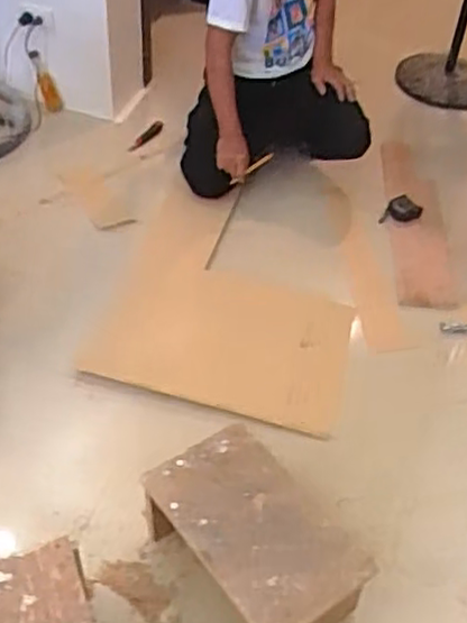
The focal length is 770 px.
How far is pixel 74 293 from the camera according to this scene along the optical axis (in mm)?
1969

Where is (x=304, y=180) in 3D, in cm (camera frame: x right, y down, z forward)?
(19.5, -35.7, 209.5)

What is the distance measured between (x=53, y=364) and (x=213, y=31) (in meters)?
0.959

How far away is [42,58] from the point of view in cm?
228.1

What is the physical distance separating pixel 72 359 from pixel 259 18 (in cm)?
93.3

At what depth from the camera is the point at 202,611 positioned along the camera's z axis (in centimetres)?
136.6

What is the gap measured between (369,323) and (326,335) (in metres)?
0.130

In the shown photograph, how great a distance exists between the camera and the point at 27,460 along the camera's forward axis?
163.3cm

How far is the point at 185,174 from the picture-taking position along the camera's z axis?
214.9 cm

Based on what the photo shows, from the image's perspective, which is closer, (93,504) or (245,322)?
(93,504)

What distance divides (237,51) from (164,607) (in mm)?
1378

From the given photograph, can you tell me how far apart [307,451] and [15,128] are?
1.327 metres

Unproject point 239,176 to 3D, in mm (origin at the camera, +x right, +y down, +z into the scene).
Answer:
(18, -363, 2084)

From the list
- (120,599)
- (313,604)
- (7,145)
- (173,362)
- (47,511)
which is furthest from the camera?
(7,145)

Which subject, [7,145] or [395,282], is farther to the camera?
[7,145]

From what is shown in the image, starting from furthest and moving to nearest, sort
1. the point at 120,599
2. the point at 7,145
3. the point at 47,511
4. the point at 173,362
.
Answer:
the point at 7,145 > the point at 173,362 > the point at 47,511 > the point at 120,599

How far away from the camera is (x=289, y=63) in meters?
2.086

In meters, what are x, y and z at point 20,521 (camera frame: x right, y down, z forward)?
(-0.422, 0.418, 1.535)

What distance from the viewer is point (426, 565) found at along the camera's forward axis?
1482 millimetres

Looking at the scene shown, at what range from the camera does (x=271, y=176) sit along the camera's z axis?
82.99 inches

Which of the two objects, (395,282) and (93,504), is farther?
(395,282)

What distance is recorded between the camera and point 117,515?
5.037ft

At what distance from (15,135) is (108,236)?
46.2 centimetres
